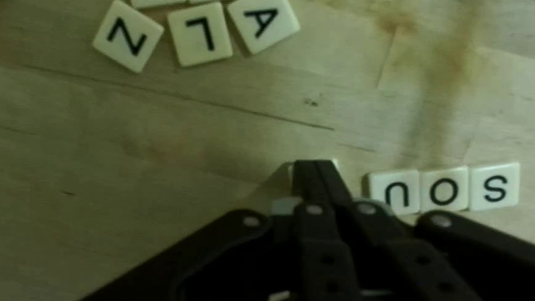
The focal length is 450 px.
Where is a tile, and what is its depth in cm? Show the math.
Location: (260, 11)
Edges: (238, 30), (289, 3)
Span in pixels = √((289 − 238)² + (30 − 3)²) = 58 px
Actual span ≈ 1.9 cm
Distance = focal length × actual span / span in pixels = 450 × 1.9 / 58 = 14.7 cm
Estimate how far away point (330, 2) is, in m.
0.15
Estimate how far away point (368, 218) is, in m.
0.12
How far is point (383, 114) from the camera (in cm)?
16.6
